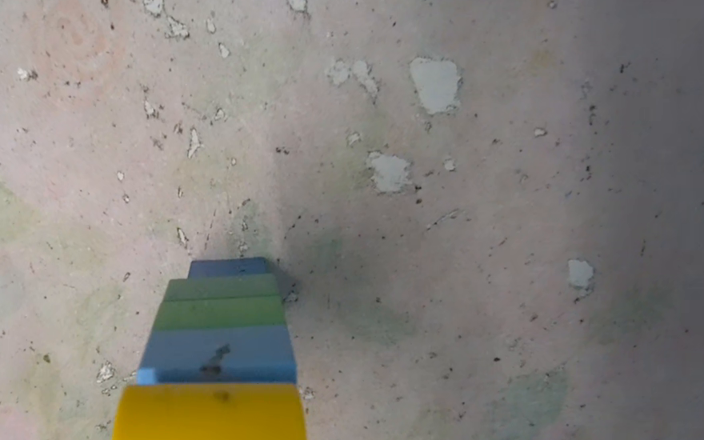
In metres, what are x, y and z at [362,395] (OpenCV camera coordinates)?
(0.004, 0.078, 0.261)

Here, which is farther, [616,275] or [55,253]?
[616,275]

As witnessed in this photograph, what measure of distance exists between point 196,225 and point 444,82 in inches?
4.44

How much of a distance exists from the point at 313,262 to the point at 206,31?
99 millimetres

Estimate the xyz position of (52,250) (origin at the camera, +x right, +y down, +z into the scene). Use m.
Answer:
(-0.129, 0.011, 0.213)

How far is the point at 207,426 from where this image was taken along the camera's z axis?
8.3 cm

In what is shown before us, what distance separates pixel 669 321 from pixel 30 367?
29.1cm

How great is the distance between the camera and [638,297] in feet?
0.925

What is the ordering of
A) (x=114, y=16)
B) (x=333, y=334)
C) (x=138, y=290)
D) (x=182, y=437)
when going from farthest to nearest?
(x=333, y=334) > (x=138, y=290) > (x=114, y=16) > (x=182, y=437)

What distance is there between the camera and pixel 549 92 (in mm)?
253

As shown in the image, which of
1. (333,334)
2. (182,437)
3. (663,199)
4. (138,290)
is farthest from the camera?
(663,199)

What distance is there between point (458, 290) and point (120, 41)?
0.175 m

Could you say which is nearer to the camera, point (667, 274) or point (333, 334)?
point (333, 334)

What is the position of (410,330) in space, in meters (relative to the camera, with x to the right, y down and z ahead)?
(0.024, 0.048, 0.260)

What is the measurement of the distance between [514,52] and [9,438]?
274 millimetres

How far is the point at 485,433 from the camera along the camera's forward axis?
0.918 feet

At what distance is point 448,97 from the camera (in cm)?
24.3

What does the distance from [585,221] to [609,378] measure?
73 mm

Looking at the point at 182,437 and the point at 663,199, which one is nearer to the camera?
the point at 182,437

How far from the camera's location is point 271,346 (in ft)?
0.379

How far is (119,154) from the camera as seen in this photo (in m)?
0.213

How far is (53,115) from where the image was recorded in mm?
204

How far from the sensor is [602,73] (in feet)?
0.842
